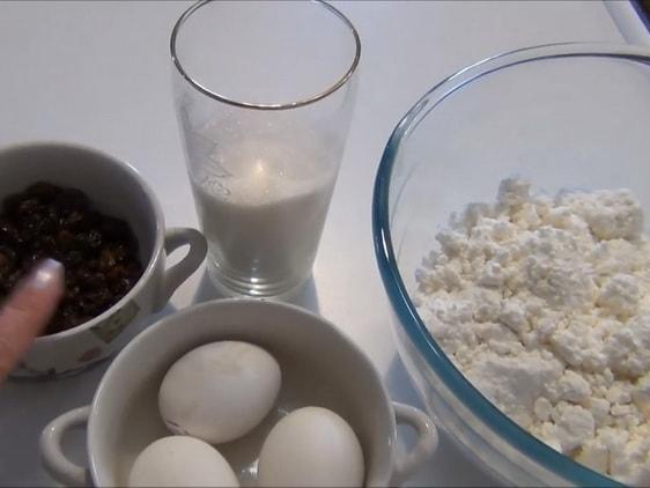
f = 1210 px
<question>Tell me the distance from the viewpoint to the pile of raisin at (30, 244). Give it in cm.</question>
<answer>55.7</answer>
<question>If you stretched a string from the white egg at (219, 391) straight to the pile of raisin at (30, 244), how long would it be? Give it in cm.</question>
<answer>11.8</answer>
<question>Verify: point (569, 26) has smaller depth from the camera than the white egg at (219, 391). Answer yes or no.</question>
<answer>No</answer>
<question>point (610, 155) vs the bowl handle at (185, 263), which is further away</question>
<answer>point (610, 155)</answer>
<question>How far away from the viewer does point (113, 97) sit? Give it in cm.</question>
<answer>69.0</answer>
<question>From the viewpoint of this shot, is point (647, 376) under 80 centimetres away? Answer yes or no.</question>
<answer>Yes</answer>
